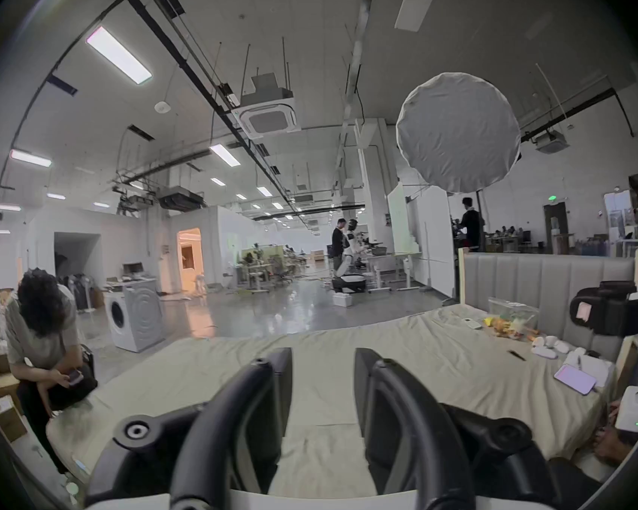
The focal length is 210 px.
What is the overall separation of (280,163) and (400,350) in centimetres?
869.0

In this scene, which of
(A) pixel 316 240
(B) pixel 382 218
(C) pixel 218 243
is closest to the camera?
(B) pixel 382 218

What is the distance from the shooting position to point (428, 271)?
3.603 metres

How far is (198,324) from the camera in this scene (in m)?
3.133

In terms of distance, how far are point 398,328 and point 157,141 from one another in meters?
8.004

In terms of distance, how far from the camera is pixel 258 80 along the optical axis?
12.687 ft

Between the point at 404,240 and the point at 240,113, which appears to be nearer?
the point at 240,113

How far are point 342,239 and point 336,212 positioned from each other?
379.8 centimetres

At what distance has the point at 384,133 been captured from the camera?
6000mm

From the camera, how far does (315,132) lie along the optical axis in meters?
6.596

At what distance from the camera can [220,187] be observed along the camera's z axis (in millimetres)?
7565

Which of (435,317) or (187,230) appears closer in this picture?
(435,317)

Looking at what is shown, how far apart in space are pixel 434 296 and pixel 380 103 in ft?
18.174

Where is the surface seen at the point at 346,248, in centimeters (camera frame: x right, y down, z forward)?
(56.8, -13.6, 437.9)

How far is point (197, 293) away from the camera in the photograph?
20.017 feet

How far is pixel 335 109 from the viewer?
17.875ft

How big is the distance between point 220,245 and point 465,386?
7.375m

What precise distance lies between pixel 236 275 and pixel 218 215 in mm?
2215

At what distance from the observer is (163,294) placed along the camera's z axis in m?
6.010

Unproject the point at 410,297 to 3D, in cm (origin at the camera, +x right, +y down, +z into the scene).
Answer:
(154.7, 72.1, 336.6)

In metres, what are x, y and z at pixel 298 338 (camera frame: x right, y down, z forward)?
(-0.116, 0.468, 1.138)

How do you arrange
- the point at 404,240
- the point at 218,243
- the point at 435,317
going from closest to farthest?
1. the point at 435,317
2. the point at 404,240
3. the point at 218,243

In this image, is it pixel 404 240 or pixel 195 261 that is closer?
pixel 404 240
